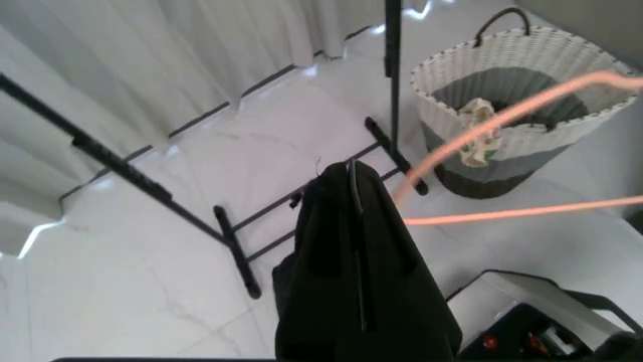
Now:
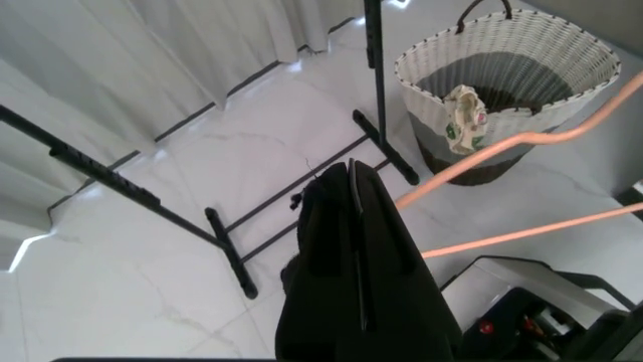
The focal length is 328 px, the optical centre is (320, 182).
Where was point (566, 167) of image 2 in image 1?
[577, 186]
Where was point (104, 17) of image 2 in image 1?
[129, 14]
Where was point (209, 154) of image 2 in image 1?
[220, 153]
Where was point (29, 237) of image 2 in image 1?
[39, 225]
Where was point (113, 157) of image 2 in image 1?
[126, 150]
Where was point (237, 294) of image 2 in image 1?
[241, 293]
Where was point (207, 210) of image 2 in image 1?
[215, 208]
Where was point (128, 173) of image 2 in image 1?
[141, 167]
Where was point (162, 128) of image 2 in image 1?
[176, 124]
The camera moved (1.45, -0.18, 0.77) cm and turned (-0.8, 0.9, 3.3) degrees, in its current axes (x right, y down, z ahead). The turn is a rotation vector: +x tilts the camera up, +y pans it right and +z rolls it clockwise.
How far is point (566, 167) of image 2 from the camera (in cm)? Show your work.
Match in image 1: (577, 186)
Lens distortion: small
Without the rotation = (577, 186) rotated by (0.8, -0.9, -3.3) degrees = (569, 167)
Shift in x = 569 - 566 = 3 px, too small to triangulate
Depth ≈ 114.2 cm
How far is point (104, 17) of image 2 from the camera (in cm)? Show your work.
Match in image 1: (129, 14)
Lens distortion: small
Without the rotation = (129, 14) rotated by (0.8, -0.9, -3.3) degrees = (111, 18)
Shift in x = 111 - 104 = 7 px, too small to triangulate
Depth ≈ 107.6 cm
